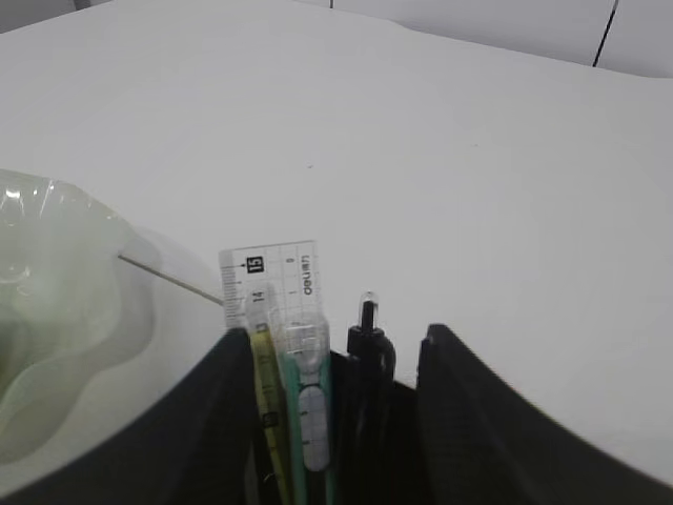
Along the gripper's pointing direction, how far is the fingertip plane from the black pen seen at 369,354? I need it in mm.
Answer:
Around 35 millimeters forward.
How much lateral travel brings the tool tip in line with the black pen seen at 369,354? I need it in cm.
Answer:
Roughly 1.2 centimeters right.
